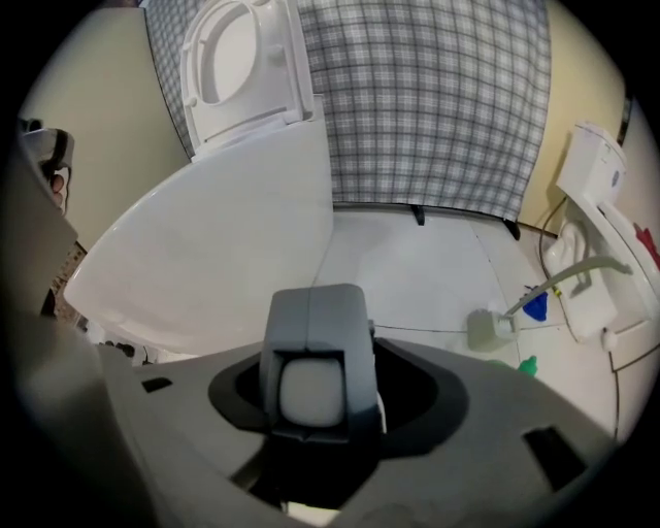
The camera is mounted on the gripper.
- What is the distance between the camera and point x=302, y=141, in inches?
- 11 inches
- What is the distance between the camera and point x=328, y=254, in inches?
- 23 inches
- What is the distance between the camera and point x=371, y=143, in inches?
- 20 inches
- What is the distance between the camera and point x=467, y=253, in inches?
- 20 inches
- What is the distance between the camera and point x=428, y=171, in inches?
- 21 inches
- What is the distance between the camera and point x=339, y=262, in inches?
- 22 inches
